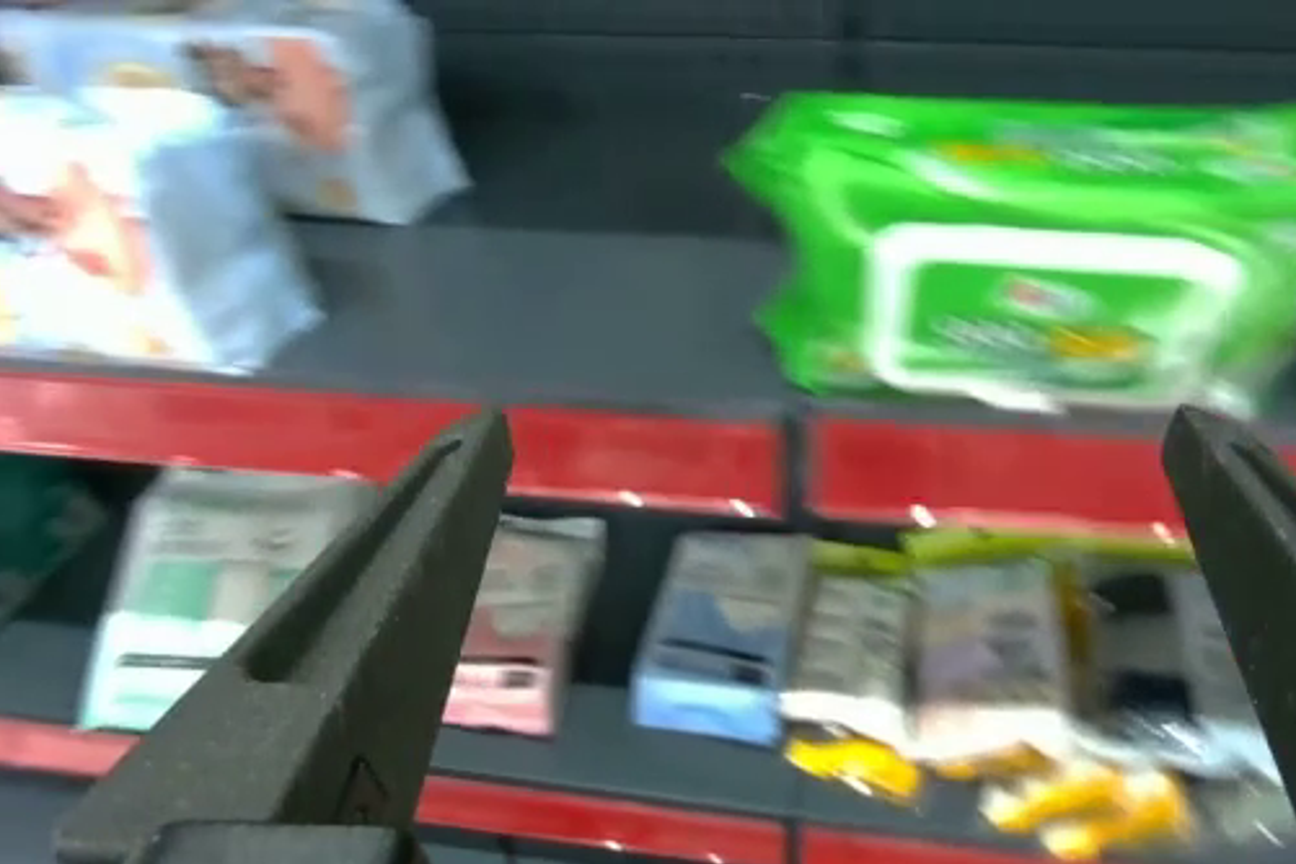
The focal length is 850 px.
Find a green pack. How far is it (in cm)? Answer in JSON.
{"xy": [1061, 249], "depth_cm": 28.1}
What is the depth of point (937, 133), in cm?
29.9
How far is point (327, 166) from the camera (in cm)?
45.5
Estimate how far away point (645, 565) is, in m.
0.815
